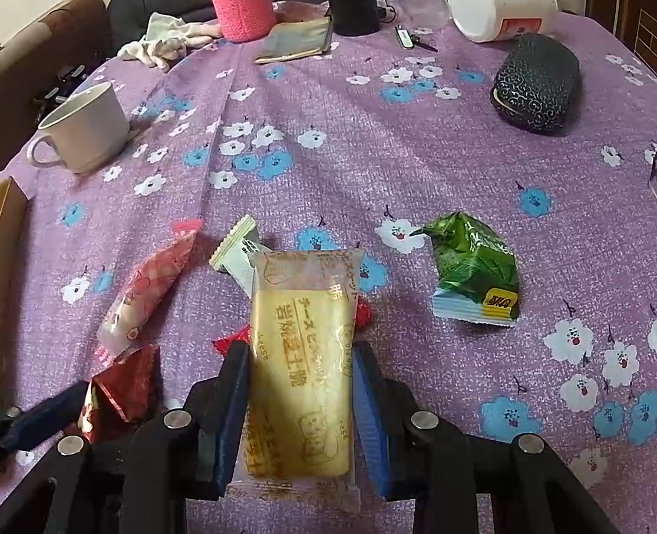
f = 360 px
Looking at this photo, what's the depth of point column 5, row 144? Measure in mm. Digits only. 885
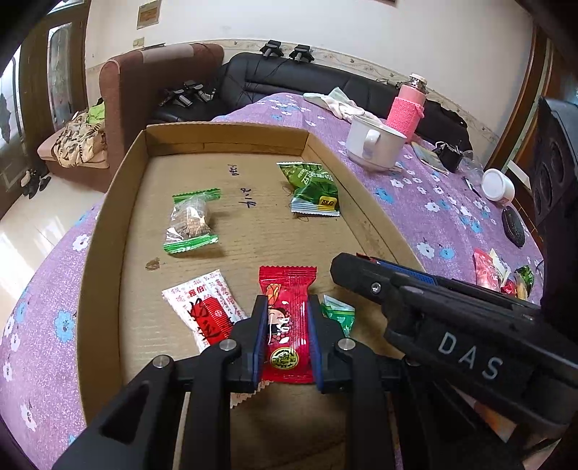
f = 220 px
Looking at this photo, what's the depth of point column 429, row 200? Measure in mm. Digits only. 277
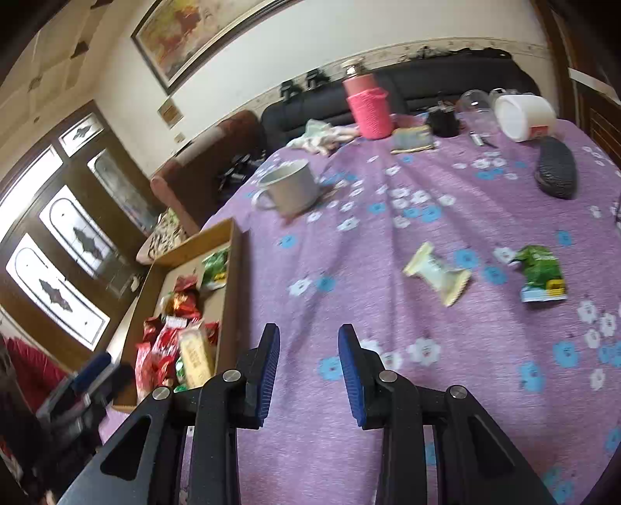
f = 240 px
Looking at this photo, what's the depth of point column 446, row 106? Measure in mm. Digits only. 314
